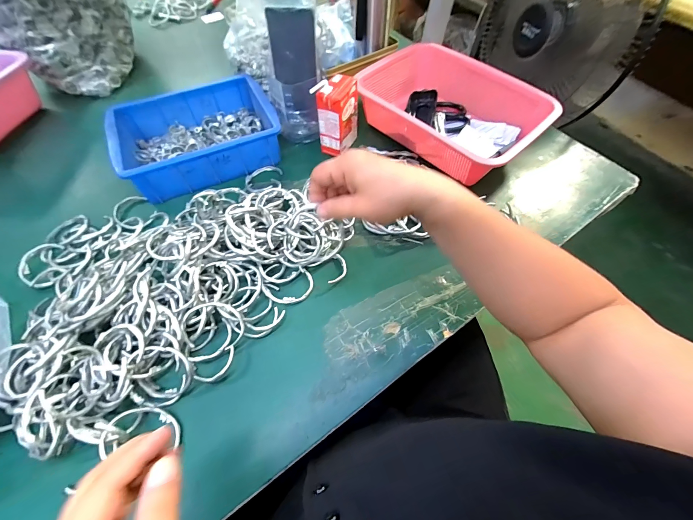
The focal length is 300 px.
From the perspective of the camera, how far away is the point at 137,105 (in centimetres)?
49.8

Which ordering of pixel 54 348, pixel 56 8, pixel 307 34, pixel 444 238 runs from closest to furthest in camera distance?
pixel 444 238, pixel 54 348, pixel 307 34, pixel 56 8

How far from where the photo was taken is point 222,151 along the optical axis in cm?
45.6

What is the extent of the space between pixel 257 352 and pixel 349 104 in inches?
15.73

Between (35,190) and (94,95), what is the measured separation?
0.238 metres

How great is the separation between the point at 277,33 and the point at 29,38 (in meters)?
0.478

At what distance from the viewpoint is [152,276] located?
0.369 meters

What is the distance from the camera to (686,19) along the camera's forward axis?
83.4 centimetres

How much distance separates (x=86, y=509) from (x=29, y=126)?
0.713 meters

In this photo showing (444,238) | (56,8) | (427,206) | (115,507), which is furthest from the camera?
(56,8)

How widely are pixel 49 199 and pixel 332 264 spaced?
1.599 feet

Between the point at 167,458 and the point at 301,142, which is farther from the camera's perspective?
the point at 301,142

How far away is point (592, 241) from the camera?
1.328 meters

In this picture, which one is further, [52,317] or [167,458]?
[52,317]

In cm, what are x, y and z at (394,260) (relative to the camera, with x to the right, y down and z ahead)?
(6.8, 0.1, 42.1)

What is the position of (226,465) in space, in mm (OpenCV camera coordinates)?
(-122, 209, 301)

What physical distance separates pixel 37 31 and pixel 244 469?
0.808 m

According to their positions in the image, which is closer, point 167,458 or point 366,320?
point 167,458

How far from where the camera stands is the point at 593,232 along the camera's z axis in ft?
4.375

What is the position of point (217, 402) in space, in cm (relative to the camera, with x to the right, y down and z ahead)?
(-14.3, 15.8, 32.8)

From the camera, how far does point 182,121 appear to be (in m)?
0.539

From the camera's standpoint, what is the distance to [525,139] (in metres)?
0.423

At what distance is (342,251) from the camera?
0.424 meters
